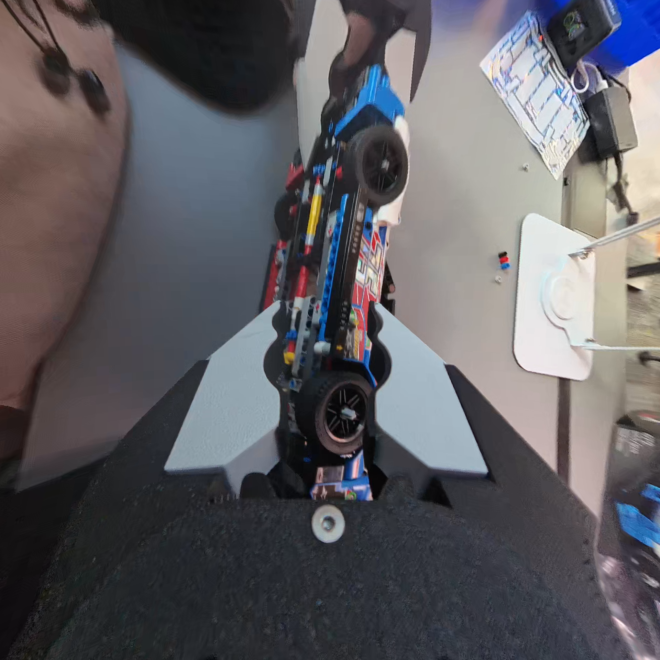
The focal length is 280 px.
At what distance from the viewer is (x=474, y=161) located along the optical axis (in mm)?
369

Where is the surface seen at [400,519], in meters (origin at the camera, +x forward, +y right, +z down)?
(0.050, 0.013, 0.034)

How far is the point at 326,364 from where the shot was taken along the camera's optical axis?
15.2 cm

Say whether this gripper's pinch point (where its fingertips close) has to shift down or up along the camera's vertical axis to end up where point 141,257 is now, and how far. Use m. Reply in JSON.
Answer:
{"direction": "up", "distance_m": 0.045}

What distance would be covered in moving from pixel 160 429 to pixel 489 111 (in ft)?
1.722

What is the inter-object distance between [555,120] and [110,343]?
26.02 inches

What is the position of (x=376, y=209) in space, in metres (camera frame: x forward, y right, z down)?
(0.173, 0.029, -0.075)

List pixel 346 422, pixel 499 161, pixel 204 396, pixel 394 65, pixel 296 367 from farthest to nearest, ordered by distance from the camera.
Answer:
pixel 499 161
pixel 394 65
pixel 296 367
pixel 346 422
pixel 204 396

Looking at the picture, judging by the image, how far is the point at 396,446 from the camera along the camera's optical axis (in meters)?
0.067

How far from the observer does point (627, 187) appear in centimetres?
50.0

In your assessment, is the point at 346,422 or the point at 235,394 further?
the point at 346,422

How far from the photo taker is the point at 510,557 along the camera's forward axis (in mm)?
46

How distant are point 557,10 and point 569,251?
39.8 centimetres

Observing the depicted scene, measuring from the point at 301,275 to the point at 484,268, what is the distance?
28.6 centimetres

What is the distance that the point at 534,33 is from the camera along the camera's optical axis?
1.385ft

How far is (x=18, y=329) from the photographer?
0.177 m

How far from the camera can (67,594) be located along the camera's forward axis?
45 millimetres

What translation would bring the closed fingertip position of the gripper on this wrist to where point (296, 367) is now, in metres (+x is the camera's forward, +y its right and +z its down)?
(0.017, -0.020, 0.037)

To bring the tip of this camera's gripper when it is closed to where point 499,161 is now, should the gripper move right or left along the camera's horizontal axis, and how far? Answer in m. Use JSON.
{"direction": "right", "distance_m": 0.237}

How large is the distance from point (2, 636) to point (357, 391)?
271 millimetres

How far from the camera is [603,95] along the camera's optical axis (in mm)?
444

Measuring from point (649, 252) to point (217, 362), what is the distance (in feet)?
9.181

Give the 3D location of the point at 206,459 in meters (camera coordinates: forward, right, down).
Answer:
(0.064, -0.029, 0.030)

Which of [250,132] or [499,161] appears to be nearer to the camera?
[250,132]

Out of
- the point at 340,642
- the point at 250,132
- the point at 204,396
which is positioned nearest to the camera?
the point at 340,642

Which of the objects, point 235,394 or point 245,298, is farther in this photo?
point 245,298

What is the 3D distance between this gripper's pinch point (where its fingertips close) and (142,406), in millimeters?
182
